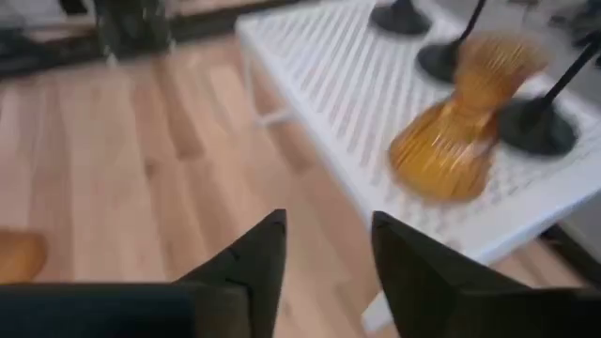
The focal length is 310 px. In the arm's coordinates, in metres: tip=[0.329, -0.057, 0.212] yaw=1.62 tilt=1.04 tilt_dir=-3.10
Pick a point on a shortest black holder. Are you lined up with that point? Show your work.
Shortest black holder: at (537, 131)
Spot straight below the gripper: below the image
Error right in the image ≈ 0.159 m
Error up in the image ≈ 0.107 m
Image right, in the arm's axes = (cos(yaw), sin(yaw)) = (cos(1.62), sin(1.62)) = (-0.049, 0.999)
Image up, in the arm's axes = (-sin(yaw), cos(yaw)) = (-0.999, -0.049)
Move = error right × image right + error up × image up = 0.159 × (-0.049, 0.999) + 0.107 × (-0.999, -0.049) = (-0.115, 0.154) m
New position = tip + move = (0.329, -0.057) + (-0.115, 0.154) = (0.214, 0.097) m
Distance to move = √((-0.115)² + 0.154²) = 0.192 m
Lined up (within 0.02 m)? 0.192 ≥ 0.02, so no
